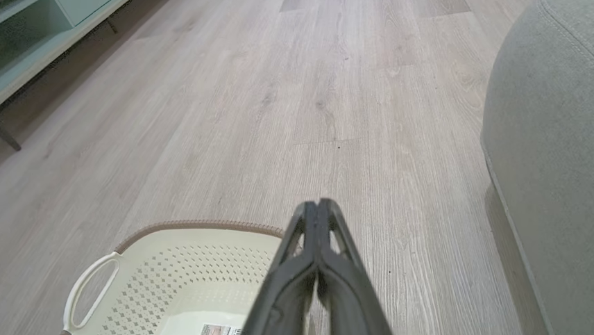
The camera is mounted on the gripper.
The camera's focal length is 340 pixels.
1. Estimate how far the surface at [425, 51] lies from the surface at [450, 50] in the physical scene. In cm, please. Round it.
Around 7cm, point to point.
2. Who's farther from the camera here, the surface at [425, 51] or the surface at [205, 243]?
The more distant is the surface at [425, 51].
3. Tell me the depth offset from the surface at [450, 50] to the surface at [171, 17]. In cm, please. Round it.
The surface at [171, 17] is farther by 89cm.
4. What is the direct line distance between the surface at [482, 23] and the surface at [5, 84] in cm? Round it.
Roughly 156cm.
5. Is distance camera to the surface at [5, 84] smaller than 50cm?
Nope.
